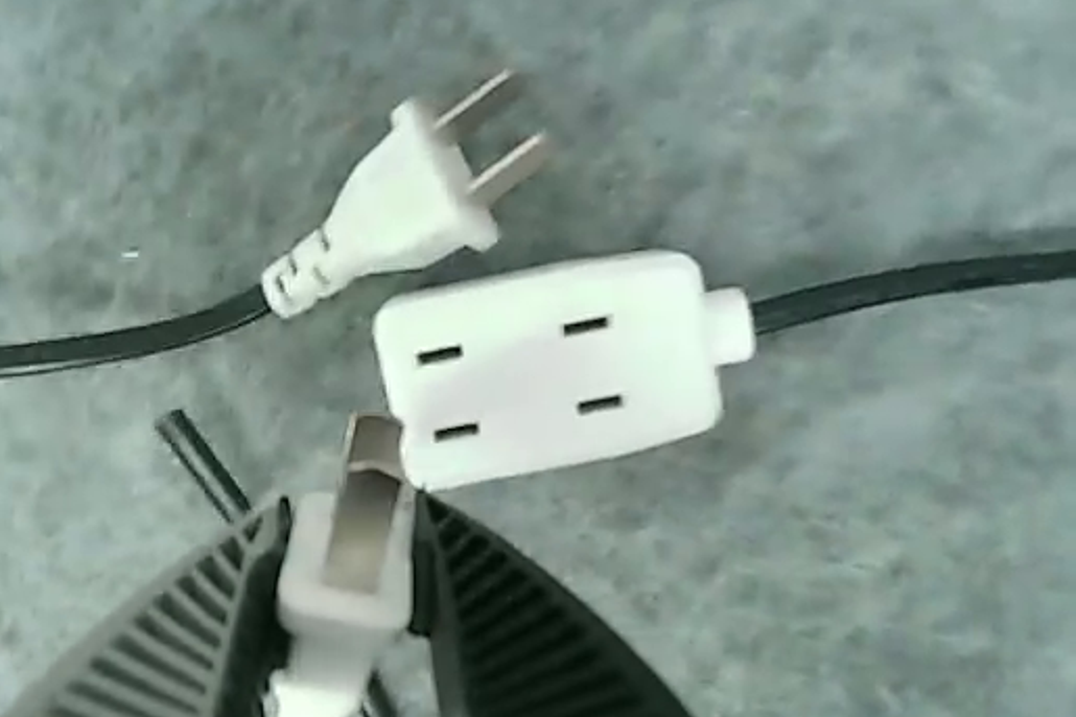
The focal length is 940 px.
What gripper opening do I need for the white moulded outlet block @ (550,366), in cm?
roughly 3 cm

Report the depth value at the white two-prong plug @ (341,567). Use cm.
roughly 11 cm

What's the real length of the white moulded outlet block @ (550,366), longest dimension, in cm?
roughly 6 cm

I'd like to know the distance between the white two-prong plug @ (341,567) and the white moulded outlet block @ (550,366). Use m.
roughly 0.05 m

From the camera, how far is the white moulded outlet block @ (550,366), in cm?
roughly 15 cm

